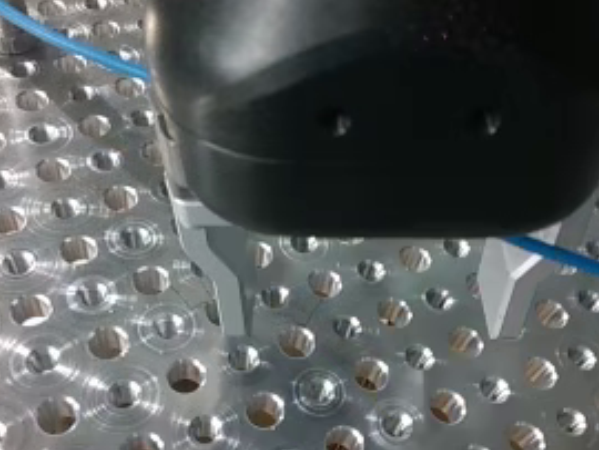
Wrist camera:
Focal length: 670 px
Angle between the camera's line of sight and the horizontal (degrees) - 50°
